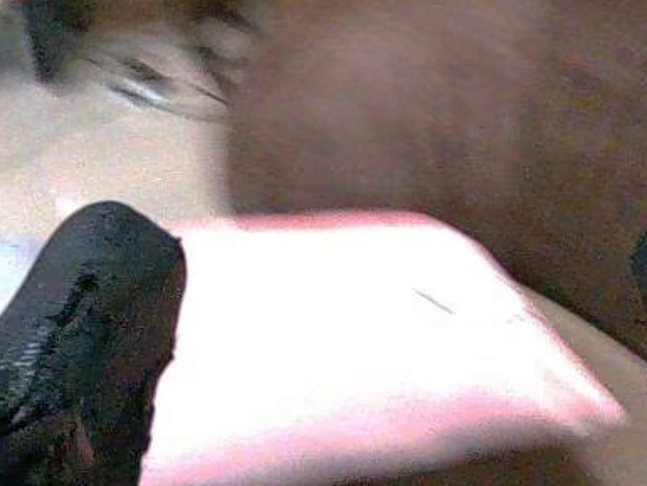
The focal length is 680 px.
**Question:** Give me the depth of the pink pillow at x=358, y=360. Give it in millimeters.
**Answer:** Looks like 461 mm.

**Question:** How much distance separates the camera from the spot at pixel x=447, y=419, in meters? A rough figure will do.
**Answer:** Around 0.46 m.

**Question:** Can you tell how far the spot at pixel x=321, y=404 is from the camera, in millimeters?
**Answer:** It's roughly 453 mm from the lens.

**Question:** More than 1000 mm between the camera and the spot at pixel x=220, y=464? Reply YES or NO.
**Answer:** NO

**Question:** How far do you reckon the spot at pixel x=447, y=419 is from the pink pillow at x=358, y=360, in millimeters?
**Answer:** Looks like 71 mm.

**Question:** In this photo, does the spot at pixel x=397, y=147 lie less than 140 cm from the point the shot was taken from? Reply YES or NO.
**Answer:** YES

